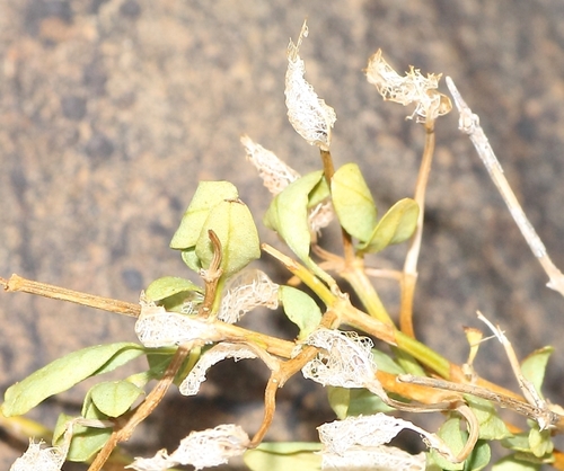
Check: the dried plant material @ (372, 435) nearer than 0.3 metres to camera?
Yes.
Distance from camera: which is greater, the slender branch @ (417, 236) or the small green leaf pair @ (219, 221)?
The slender branch, by depth.
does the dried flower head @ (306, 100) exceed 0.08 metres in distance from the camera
Yes.
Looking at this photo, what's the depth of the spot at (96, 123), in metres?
0.199 metres from the camera.
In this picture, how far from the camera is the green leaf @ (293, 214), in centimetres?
Approximately 14.2 centimetres.
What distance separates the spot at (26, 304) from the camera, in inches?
Roughly 7.5 inches from the viewpoint.
